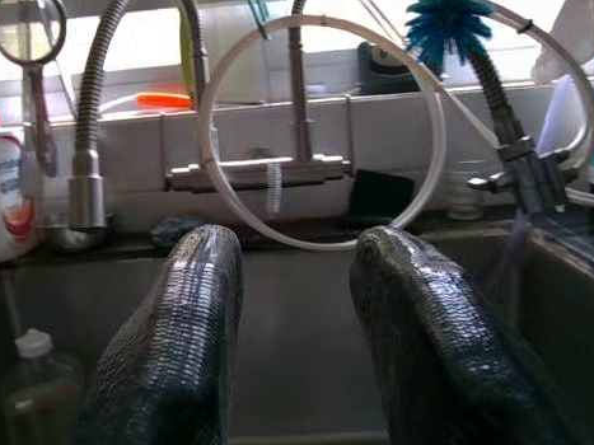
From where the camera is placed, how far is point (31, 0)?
49.2 cm

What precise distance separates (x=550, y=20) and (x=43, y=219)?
565mm

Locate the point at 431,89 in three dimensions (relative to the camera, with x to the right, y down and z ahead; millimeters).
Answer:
(138, -136, 519)

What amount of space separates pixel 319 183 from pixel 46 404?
0.343 meters

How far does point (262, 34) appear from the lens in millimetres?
474

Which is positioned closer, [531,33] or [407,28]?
[407,28]

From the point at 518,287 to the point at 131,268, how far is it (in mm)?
387

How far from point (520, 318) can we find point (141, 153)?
424 millimetres

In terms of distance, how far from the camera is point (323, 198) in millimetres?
546

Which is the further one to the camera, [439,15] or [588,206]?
[588,206]

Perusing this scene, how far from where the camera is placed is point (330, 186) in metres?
0.540

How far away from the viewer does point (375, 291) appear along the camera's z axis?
92 mm

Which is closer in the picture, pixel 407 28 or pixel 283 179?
pixel 407 28

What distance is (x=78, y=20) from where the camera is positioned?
528 millimetres

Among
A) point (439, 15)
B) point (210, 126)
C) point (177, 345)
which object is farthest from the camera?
point (210, 126)

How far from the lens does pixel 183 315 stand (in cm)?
6.6

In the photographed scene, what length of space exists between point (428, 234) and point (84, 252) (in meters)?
0.352

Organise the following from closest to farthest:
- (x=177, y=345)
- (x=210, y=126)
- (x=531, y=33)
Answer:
(x=177, y=345) → (x=531, y=33) → (x=210, y=126)

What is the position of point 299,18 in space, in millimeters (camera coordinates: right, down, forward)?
(2, -192, 465)

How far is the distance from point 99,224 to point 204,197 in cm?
21.2

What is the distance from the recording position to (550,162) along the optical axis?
365 mm

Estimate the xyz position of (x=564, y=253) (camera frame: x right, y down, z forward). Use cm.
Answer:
(22.0, 2.5, 43.0)

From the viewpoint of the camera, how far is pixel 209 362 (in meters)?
0.061
